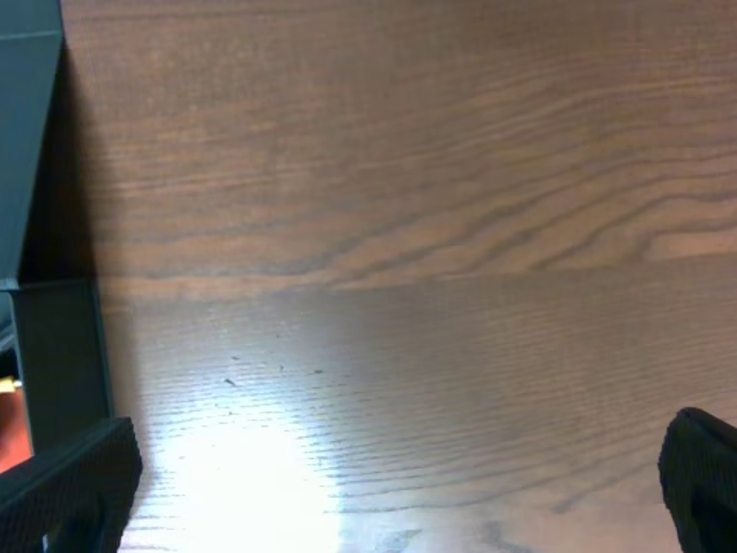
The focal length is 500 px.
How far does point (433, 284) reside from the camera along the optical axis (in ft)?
1.15

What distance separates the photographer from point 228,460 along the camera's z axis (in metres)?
0.36

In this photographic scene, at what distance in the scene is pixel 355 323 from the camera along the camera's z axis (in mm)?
350

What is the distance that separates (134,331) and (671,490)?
34.1cm

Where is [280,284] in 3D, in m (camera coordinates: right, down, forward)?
(-0.061, 0.006, 0.348)

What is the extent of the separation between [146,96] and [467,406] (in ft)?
1.02

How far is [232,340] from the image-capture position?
1.149 ft

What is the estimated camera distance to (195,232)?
0.34m

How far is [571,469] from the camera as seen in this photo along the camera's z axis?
14.18 inches

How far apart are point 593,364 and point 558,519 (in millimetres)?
118

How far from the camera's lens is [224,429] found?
0.35 m

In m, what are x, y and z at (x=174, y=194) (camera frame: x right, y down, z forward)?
(-0.134, -0.057, 0.343)

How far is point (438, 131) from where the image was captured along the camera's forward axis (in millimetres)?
341

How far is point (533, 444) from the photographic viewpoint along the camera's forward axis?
358 millimetres

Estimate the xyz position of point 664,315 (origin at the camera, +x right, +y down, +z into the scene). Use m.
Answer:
(0.211, 0.028, 0.353)

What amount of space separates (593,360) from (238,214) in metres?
0.27

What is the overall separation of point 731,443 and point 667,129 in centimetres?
33.4

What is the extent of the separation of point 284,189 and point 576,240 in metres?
0.21
